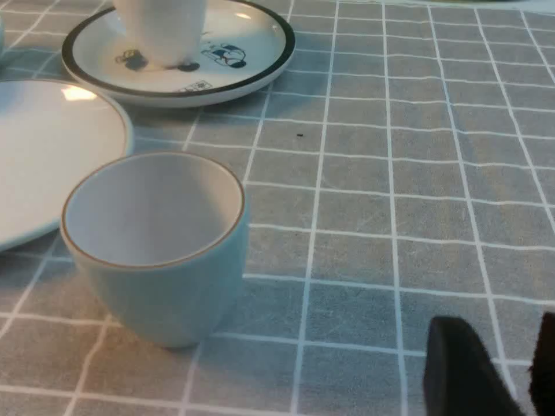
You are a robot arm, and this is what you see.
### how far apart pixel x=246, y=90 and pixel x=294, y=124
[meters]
About 0.047 meters apart.

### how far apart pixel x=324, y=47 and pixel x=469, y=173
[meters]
About 0.201 meters apart.

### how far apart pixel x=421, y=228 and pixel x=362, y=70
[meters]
About 0.191 meters apart.

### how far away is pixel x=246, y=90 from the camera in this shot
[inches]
That's 15.9 inches.

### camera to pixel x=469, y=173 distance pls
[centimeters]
34.9 centimeters, roughly.

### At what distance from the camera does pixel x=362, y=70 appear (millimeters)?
Looks like 451 millimeters.

